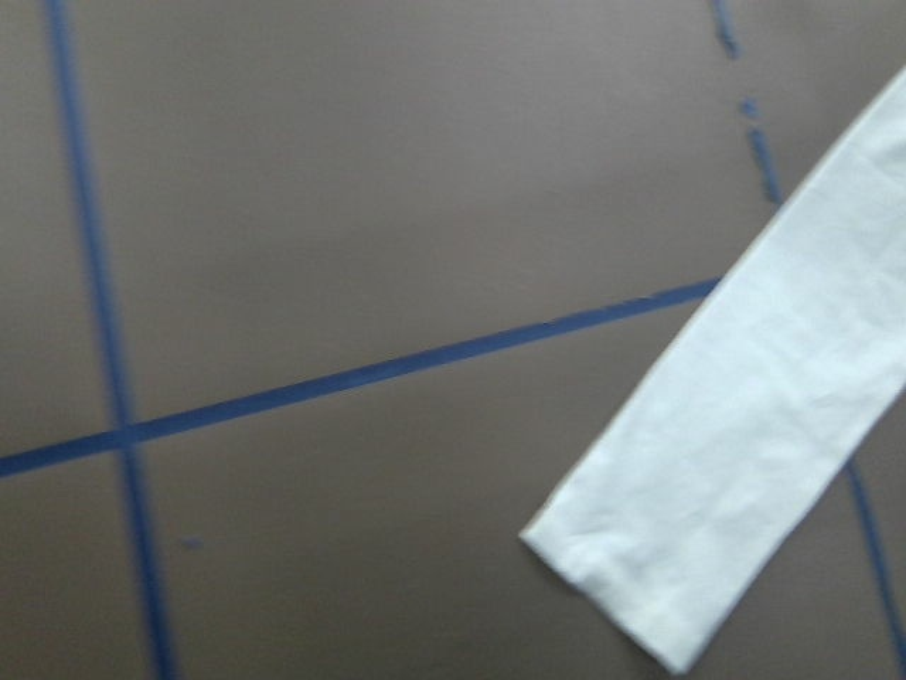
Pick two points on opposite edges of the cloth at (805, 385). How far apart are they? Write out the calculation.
Physical size: about 12.9 cm
Opposite edges: (704, 304), (865, 433)
Size in the image = sqrt((865 - 704)^2 + (433 - 304)^2) = 206 px
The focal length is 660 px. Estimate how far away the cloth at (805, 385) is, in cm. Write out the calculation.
Depth = focal length * physical size / size in the image = 660 * 12.9 / 206 = 41.3 cm
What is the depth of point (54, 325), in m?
0.34
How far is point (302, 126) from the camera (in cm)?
37.5
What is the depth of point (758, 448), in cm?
39.3
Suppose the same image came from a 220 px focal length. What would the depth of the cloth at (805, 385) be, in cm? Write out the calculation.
Depth = focal length * physical size / size in the image = 220 * 12.9 / 206 = 13.8 cm
